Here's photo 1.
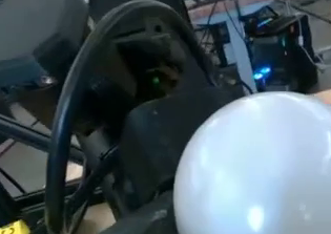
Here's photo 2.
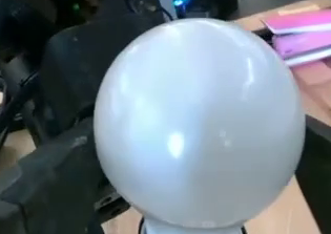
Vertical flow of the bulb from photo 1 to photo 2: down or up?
Up
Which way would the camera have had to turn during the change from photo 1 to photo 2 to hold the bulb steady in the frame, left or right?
Left
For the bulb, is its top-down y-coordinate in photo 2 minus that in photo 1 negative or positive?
Negative
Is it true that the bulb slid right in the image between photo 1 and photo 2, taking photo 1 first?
No
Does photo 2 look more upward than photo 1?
No
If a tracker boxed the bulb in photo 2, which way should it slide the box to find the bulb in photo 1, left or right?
Right
